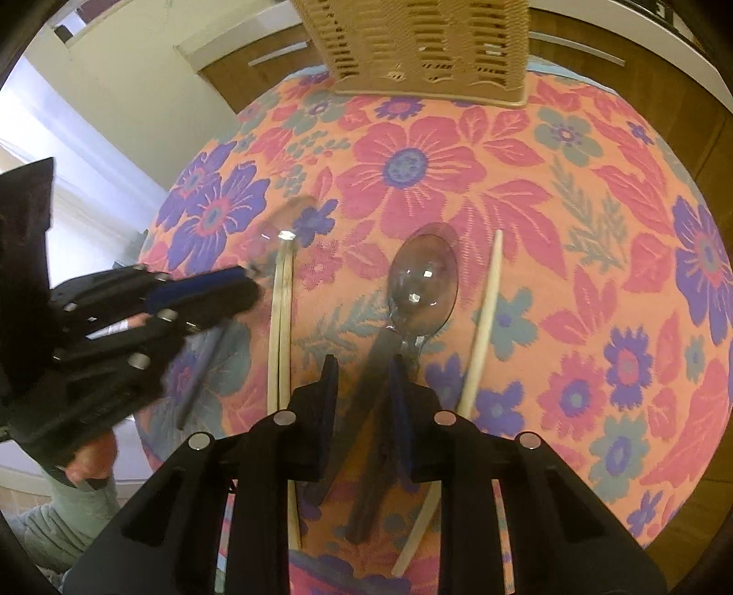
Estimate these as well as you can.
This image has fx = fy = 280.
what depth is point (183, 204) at approximately 25.3 cm
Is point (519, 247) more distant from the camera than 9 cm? yes
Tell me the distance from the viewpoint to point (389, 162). approximately 18.1 cm
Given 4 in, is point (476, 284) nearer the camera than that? no
